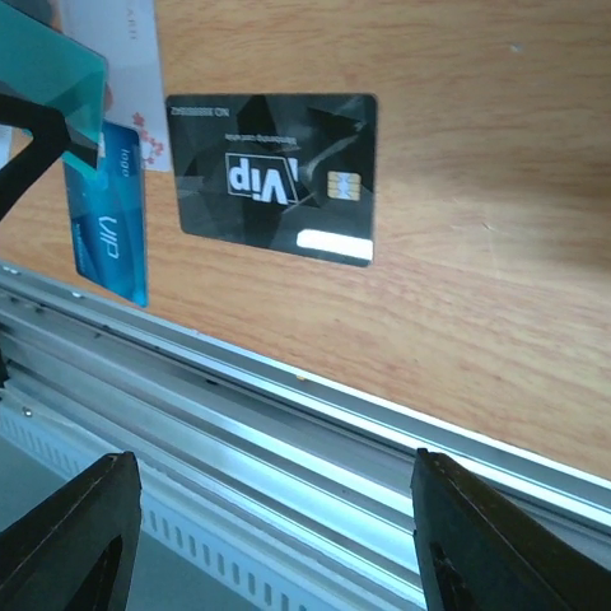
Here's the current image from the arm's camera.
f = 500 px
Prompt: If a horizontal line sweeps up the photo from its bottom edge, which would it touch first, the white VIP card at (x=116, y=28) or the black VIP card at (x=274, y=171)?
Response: the black VIP card

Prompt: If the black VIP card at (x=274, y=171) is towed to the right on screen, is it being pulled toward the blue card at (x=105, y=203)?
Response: no

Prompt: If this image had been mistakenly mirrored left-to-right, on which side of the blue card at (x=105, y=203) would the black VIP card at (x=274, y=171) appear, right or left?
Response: left

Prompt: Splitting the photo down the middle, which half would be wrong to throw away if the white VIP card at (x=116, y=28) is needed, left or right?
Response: left

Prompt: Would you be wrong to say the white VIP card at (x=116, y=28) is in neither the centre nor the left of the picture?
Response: yes

